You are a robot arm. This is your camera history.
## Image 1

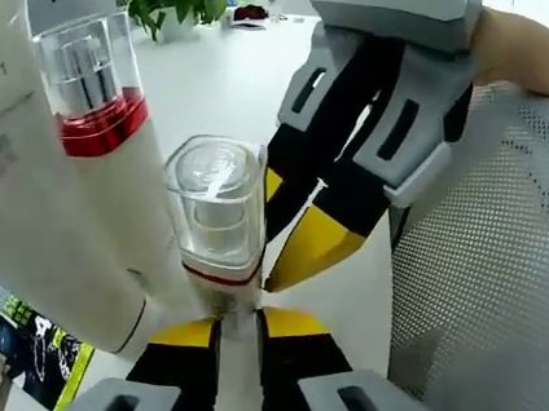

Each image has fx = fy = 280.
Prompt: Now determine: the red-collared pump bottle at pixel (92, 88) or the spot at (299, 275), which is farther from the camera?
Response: spot at (299, 275)

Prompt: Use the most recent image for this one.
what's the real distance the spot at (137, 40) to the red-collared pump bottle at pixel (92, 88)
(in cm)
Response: 106.4

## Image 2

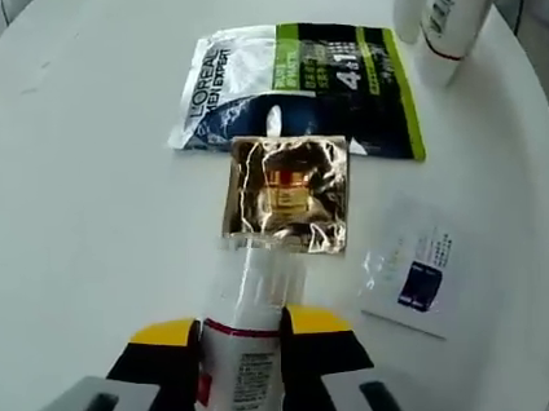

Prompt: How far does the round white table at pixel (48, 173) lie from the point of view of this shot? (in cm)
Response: 16.8

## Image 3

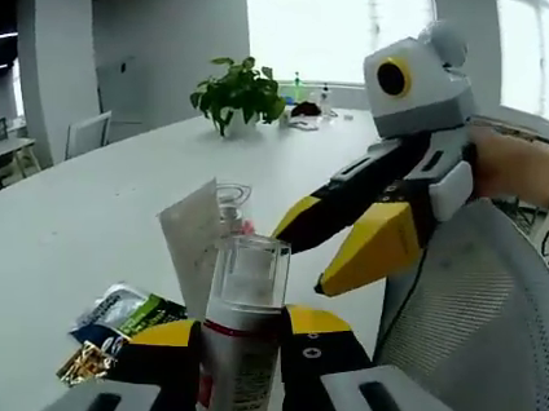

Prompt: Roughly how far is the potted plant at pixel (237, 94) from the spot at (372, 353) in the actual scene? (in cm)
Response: 93.9

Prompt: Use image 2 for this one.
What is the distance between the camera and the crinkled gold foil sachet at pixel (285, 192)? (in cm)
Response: 14.4

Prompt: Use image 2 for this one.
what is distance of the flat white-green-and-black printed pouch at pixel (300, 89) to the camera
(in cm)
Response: 16.4

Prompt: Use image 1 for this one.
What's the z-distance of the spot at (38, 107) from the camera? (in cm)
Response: 5.3

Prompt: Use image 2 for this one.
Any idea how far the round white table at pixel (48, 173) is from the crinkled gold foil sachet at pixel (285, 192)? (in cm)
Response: 19.2

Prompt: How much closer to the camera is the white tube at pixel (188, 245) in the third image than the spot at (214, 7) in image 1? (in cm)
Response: 58.0

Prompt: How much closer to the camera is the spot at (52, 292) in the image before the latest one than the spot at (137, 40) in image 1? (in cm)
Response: 68.6

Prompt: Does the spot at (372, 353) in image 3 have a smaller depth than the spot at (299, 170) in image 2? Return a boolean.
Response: False

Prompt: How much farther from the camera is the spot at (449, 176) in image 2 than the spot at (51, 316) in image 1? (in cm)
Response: 7.2

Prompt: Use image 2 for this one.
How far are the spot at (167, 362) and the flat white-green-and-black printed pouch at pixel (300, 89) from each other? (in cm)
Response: 16.2

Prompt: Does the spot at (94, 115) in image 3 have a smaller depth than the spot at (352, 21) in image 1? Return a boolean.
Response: False

